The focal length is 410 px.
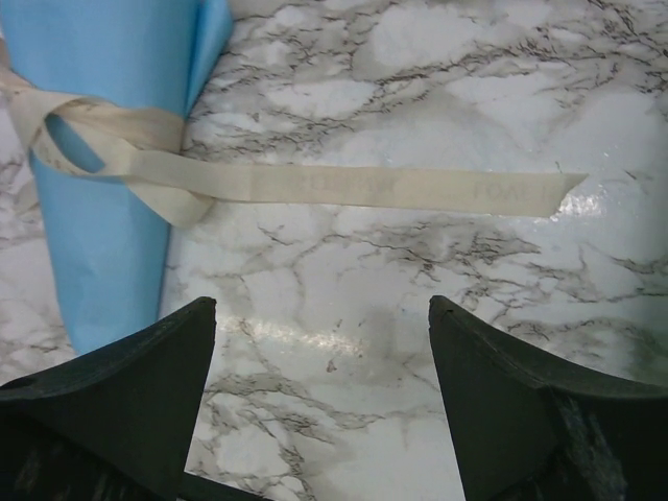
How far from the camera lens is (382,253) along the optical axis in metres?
0.27

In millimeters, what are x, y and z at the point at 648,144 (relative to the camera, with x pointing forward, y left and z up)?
(230, -177, 61)

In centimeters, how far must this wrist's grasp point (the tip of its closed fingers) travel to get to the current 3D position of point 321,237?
13.6

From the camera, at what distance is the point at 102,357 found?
0.09 m

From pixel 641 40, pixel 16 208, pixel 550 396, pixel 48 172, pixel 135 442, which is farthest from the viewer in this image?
pixel 16 208

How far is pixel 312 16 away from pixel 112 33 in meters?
0.13

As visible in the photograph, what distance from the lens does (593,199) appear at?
23.8 cm

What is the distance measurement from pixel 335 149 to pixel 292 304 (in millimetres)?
111

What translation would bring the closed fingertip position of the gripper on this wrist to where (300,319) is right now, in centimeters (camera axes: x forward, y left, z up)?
(13.9, 2.0, -2.7)

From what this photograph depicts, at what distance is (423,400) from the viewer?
0.27 m

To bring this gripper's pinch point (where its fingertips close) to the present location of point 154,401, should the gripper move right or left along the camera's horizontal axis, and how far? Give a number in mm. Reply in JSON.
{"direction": "left", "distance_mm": 38}

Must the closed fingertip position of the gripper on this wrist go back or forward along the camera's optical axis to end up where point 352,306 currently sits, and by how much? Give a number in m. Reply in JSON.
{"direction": "forward", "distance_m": 0.129}

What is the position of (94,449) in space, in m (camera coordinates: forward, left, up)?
(0.075, 0.045, -0.037)

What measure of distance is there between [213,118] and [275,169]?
6.3cm

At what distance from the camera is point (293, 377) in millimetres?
291

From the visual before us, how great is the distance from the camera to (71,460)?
6.9cm

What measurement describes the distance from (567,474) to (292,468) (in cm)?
26.9

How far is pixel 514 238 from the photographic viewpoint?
25.0 centimetres

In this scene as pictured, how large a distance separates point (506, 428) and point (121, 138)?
0.877 ft

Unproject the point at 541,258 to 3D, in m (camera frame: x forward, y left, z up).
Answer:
(0.247, -0.124, -0.003)

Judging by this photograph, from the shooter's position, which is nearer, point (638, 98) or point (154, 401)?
point (154, 401)

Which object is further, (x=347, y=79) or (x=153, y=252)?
(x=153, y=252)

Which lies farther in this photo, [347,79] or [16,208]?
[16,208]

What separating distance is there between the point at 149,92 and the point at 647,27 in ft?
0.98

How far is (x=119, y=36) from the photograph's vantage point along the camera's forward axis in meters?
0.25

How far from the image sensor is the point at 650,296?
23.2 centimetres

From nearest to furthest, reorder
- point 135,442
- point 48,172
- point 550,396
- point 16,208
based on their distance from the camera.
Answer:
point 550,396 < point 135,442 < point 48,172 < point 16,208
